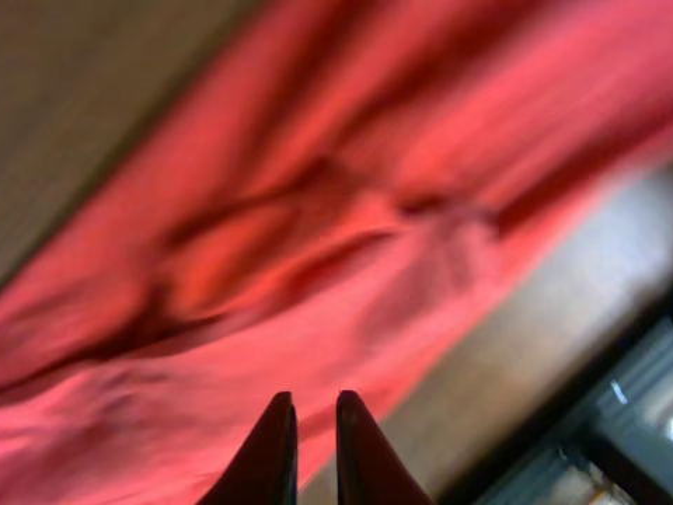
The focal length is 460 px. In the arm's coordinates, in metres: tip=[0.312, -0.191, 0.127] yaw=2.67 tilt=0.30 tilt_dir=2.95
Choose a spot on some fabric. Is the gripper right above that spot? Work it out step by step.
Fabric: pixel (398, 138)
Where the gripper would land: (241, 229)
Offset right in the picture ≈ 0.076 m
Offset up in the picture ≈ 0.039 m
Picture right, in the arm's axes = (cos(yaw), sin(yaw)) = (cos(2.67), sin(2.67)) = (-0.891, 0.454)
Picture up, in the arm's axes = (-sin(yaw), cos(yaw)) = (-0.454, -0.891)
Move = offset right · picture right + offset up · picture up = 0.076 · (-0.891, 0.454) + 0.039 · (-0.454, -0.891) = (-0.085, 0.000) m
New position = tip + move = (0.312, -0.191) + (-0.085, 0.000) = (0.227, -0.191) m
Distance to move = √((-0.085)² + 0.000²) = 0.085 m
Lined up (within 0.02 m)? 0.085 ≥ 0.02, so no
